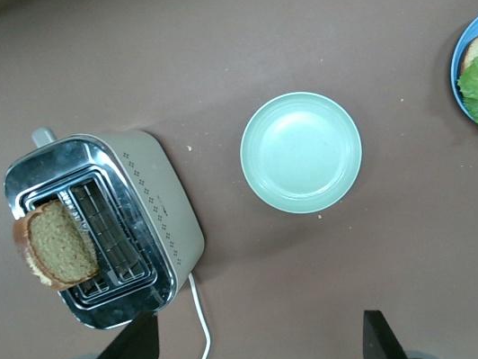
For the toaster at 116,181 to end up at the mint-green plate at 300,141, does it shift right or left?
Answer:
right
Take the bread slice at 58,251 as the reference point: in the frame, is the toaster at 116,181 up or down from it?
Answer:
up
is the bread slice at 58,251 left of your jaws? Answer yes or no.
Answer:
yes
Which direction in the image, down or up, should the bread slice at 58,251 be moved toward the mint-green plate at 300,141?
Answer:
up
